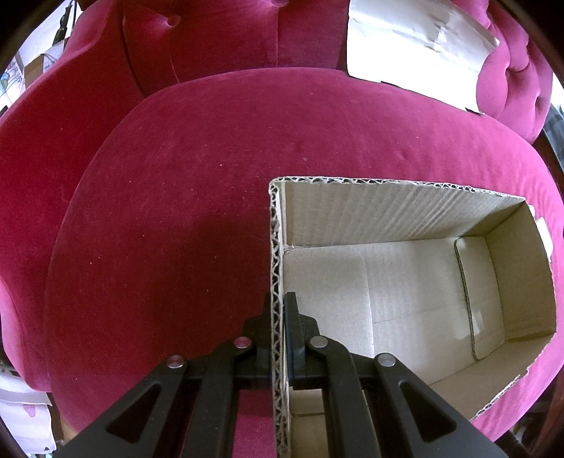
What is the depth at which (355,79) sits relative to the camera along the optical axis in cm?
23.8

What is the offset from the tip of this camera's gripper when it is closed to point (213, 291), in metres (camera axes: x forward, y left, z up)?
(0.006, 0.043, 0.003)

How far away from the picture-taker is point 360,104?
0.210 meters

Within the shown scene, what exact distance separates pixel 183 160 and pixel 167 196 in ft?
0.140

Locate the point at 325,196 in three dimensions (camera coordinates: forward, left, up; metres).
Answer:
(0.095, -0.021, 0.021)

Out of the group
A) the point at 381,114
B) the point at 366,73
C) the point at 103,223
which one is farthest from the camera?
the point at 366,73

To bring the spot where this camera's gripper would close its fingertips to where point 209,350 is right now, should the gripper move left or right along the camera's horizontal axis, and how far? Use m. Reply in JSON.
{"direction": "left", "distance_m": 0.044}

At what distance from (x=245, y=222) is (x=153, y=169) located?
0.398 ft

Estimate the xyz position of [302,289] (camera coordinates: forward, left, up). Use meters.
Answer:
(0.133, -0.015, -0.029)

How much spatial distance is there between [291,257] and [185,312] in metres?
0.080

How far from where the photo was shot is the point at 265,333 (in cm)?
8.2

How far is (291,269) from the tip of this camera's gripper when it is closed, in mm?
21

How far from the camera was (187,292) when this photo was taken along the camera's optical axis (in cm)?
13.7

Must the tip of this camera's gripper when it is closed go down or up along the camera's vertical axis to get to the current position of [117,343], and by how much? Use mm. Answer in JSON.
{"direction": "down", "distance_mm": 43}

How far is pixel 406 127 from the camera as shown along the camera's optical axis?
19.3 centimetres

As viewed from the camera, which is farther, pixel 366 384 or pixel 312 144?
pixel 312 144

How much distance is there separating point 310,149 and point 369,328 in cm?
15.4

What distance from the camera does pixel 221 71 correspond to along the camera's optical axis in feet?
0.926

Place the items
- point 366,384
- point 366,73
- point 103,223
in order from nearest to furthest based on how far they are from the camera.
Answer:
point 366,384 → point 103,223 → point 366,73

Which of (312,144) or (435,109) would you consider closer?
(312,144)

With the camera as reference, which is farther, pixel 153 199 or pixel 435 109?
pixel 435 109

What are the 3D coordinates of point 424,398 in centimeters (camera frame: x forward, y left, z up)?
(4.5, -4.7, -5.0)

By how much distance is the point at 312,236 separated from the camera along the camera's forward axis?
0.129m

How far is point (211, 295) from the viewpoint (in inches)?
5.33

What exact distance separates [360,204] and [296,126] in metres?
0.137

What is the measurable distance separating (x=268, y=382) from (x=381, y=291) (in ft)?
0.325

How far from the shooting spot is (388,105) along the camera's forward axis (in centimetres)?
21.1
